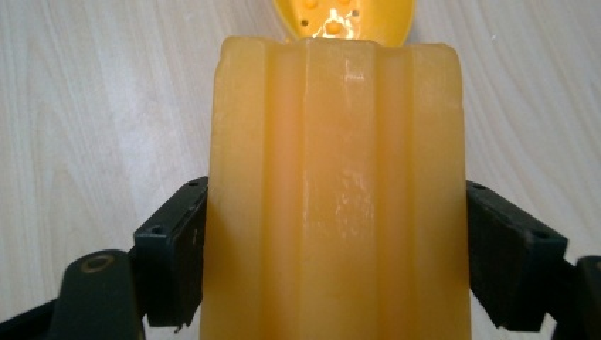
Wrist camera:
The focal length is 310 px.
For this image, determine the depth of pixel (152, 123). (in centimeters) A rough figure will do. About 19 cm
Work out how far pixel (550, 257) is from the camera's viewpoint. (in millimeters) About 60 mm
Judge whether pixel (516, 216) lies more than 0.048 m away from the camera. Yes
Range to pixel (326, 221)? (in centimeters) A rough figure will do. About 7 cm
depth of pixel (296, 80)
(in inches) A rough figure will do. About 3 in
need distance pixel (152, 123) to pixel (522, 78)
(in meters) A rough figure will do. About 0.25 m
